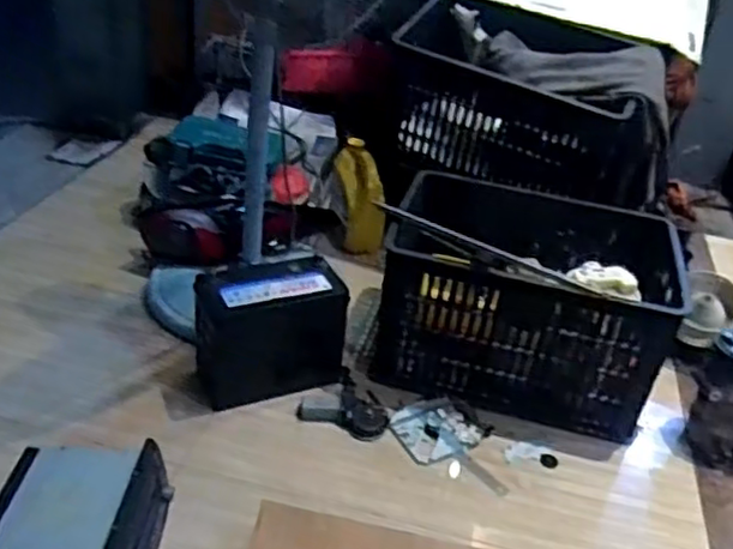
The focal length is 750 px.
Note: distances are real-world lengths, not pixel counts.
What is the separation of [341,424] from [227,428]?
7.56 inches

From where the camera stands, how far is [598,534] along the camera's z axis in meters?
1.18

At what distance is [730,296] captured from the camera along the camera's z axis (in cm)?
151.1

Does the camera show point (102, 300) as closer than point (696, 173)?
Yes

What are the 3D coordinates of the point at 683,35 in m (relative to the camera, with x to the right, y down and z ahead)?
(0.741, -0.560, 1.760)

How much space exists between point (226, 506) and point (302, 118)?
1278 mm

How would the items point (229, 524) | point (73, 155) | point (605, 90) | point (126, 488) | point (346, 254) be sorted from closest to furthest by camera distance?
point (126, 488) → point (229, 524) → point (605, 90) → point (346, 254) → point (73, 155)

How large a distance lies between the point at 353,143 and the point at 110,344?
760 millimetres

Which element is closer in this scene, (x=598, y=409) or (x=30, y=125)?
(x=598, y=409)

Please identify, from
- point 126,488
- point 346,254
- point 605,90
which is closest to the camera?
point 126,488

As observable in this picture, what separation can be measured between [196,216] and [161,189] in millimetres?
169

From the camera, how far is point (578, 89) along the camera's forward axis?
4.976 ft

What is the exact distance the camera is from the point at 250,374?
1297mm

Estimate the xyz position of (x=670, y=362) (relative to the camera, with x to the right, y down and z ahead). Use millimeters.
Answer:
(596, 173, 1477)

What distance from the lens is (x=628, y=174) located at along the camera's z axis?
1.68 metres

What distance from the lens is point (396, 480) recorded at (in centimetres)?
118.2

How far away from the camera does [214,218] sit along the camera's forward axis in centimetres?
168.5

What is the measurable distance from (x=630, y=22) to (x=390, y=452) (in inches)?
47.18

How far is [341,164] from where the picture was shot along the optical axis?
72.22 inches

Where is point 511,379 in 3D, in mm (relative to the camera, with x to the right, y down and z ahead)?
(257, 186, 1330)

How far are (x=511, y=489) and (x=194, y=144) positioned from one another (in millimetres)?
1048

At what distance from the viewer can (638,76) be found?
5.030 ft

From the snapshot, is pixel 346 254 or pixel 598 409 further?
pixel 346 254
